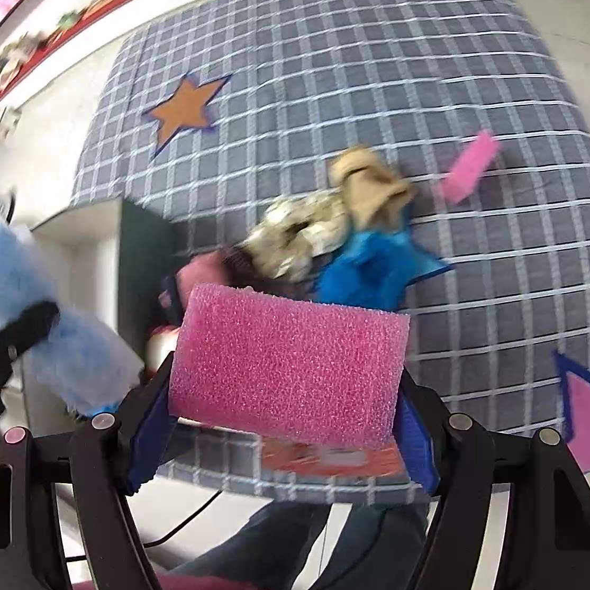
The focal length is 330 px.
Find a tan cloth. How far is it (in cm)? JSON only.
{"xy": [374, 194], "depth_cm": 26.0}
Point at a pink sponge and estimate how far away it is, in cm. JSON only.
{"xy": [301, 371], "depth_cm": 8.9}
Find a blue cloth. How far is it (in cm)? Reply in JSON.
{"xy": [374, 266], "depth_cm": 26.0}
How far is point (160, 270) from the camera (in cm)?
34.2
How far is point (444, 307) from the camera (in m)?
0.271
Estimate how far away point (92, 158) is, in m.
0.450
